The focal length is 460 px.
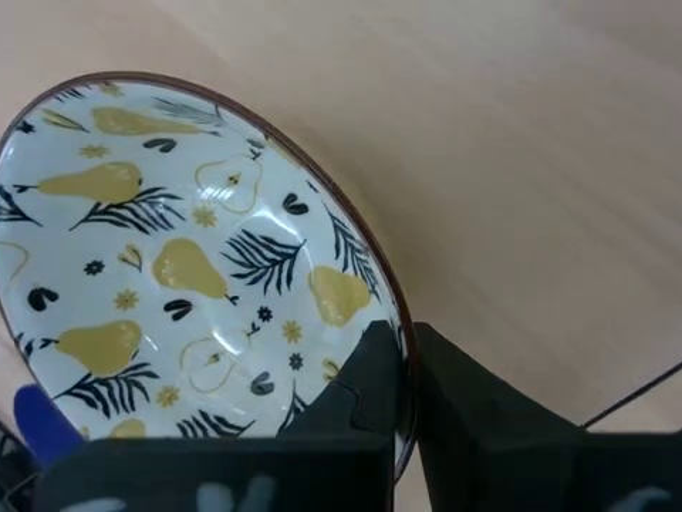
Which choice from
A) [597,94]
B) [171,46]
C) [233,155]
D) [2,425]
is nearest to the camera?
[233,155]

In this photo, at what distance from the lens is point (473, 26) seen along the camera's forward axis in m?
0.233

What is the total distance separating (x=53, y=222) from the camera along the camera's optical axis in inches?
5.56

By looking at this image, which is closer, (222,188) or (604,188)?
(222,188)

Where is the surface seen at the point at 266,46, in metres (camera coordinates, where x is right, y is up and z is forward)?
(-0.045, 0.128, 0.284)

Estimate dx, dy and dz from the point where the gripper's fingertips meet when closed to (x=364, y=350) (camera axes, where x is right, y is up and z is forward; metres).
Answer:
(-0.010, 0.001, -0.020)

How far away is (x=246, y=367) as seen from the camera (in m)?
0.147

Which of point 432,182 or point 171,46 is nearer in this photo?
point 432,182

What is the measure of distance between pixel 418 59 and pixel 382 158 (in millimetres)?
58

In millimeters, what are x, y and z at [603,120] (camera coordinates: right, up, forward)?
(129, 67, 222)

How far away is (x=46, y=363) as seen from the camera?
0.143 meters

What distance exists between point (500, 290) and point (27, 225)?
0.232 m

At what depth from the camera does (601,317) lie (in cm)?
25.1

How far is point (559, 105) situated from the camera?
228 mm

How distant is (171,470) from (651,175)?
0.254 metres

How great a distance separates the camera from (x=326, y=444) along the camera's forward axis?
0.119ft

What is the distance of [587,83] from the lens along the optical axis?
22.1 cm

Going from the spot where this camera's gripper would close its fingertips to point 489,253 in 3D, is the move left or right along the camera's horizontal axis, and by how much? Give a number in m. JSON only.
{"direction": "right", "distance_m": 0.072}

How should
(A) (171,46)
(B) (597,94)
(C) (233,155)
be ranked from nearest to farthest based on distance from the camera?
(C) (233,155)
(B) (597,94)
(A) (171,46)

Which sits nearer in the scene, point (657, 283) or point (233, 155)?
point (233, 155)

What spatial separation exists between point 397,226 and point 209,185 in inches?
6.50

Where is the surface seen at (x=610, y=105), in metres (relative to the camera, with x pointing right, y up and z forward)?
(0.131, 0.073, 0.219)

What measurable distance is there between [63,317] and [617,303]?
0.844 ft

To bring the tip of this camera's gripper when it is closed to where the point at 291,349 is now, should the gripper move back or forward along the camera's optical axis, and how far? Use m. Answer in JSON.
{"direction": "forward", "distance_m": 0.032}

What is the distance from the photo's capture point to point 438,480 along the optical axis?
7.8 centimetres

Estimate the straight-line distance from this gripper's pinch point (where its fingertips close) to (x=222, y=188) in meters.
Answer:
0.068

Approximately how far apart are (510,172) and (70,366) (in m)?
0.218
